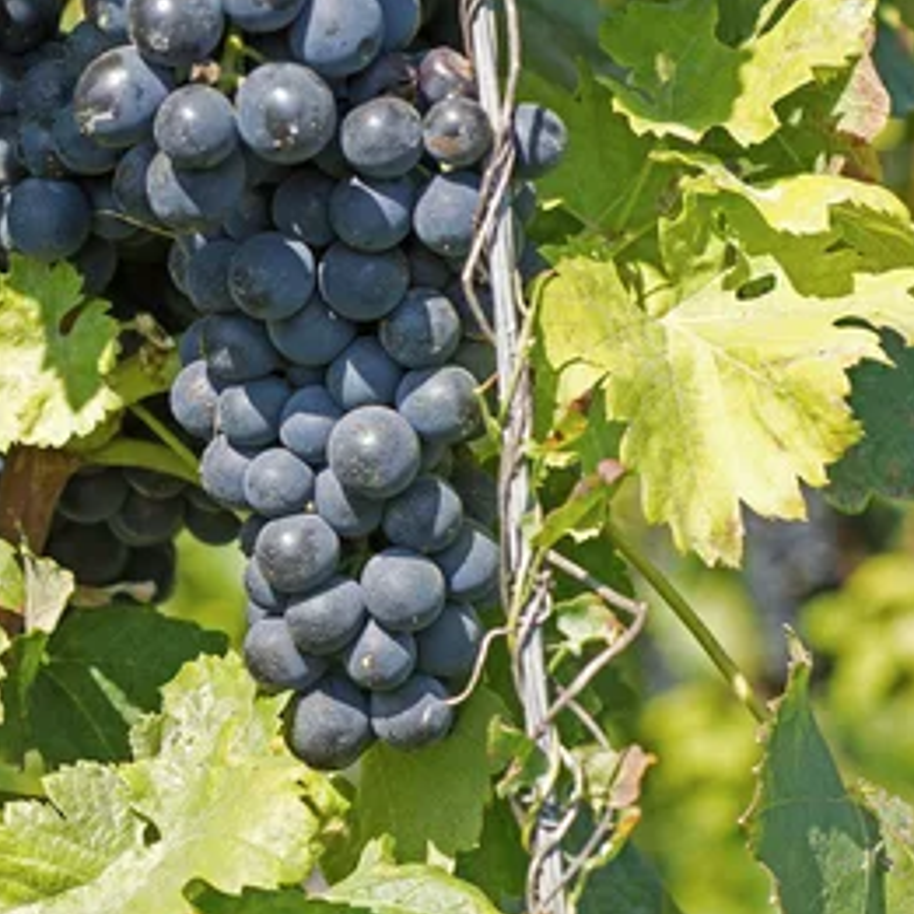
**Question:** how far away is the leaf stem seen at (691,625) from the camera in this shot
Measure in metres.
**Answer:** About 0.704 metres.

